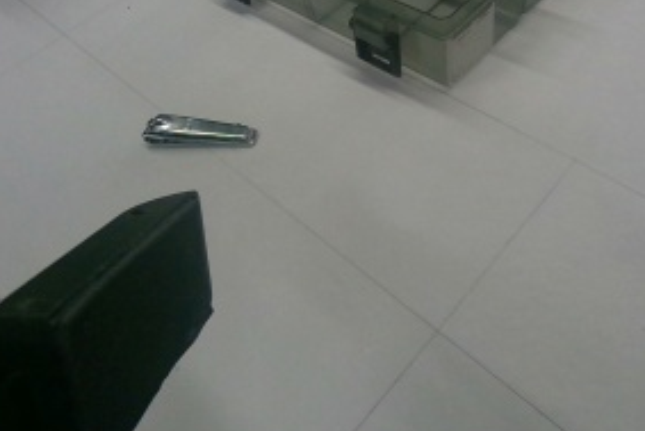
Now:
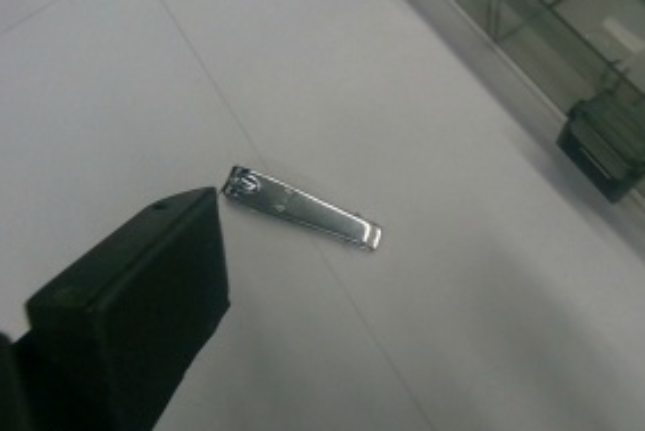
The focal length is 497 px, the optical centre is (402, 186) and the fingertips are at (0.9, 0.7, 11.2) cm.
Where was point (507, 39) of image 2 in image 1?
[324, 19]
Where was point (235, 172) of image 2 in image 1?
[151, 121]
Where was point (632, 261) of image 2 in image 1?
[418, 107]
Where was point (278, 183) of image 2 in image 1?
[180, 118]
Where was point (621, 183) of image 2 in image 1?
[394, 61]
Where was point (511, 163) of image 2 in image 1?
[335, 79]
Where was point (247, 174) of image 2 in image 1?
[159, 119]
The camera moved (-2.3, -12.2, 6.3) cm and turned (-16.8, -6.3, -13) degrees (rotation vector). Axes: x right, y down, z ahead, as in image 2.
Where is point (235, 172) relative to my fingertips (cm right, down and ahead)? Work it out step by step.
Match in image 1: (151, 121)
Lens distortion: small
Without the rotation = (151, 121) rotated by (16.8, 6.3, 13) degrees = (233, -84)
Disparity in y = -84 − 172 = -256 px
Pixels from centre = -84 − 186 = -270 px
Depth = (focal length × move down − pixels from centre × move ahead) ÷ disparity = (497 × (-12.2) − (-270) × 6.3) ÷ (-256) = (-6063.4 − (-1701)) ÷ (-256) = -4362.4 ÷ (-256) = 17.0 cm
Right of the camera = (x − centre x) × depth ÷ focal length = (235 − 402) × 17.0 ÷ 497 = -5.7 cm
Down from the camera = (y − centre y) × depth ÷ focal length = (172 − 186) × 17.0 ÷ 497 = -0.5 cm
Offset = (right, down, depth) − fingertips = (-5.7, -0.5, 17.0) − (0.9, 0.7, 11.2) = (-6.6, -1.2, 5.8) cm
Between the fingers? no
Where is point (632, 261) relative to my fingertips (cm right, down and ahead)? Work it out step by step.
Match in image 1: (418, 107)
Lens distortion: small
Without the rotation = (418, 107) rotated by (16.8, 6.3, 13) degrees = (514, -42)
Disparity in y = -42 − 261 = -303 px
Pixels from centre = -42 − 186 = -228 px
Depth = (focal length × move down − pixels from centre × move ahead) ÷ disparity = (497 × (-12.2) − (-228) × 6.3) ÷ (-303) = (-6063.4 − (-1436.4)) ÷ (-303) = -4627 ÷ (-303) = 15.3 cm
Right of the camera = (x − centre x) × depth ÷ focal length = (632 − 402) × 15.3 ÷ 497 = 7.1 cm
Down from the camera = (y − centre y) × depth ÷ focal length = (261 − 186) × 15.3 ÷ 497 = 2.3 cm
Offset = (right, down, depth) − fingertips = (7.1, 2.3, 15.3) − (0.9, 0.7, 11.2) = (6.2, 1.6, 4.1) cm
Between the fingers? no
